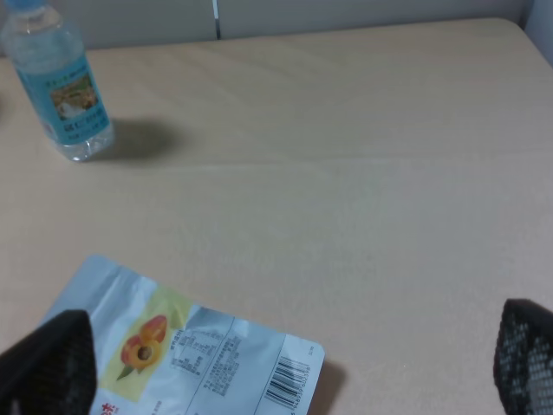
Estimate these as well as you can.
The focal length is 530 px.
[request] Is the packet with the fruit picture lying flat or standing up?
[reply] It is lying flat on the table.
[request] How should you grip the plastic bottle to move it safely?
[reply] Close your fingers gently around the middle of its body so the thin plastic doesn't get crushed.
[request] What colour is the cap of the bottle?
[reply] The cap is blue.
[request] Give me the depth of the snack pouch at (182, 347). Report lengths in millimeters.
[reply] Maybe 372 mm.
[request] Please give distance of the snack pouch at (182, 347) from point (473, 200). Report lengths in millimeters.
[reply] approx 295 mm
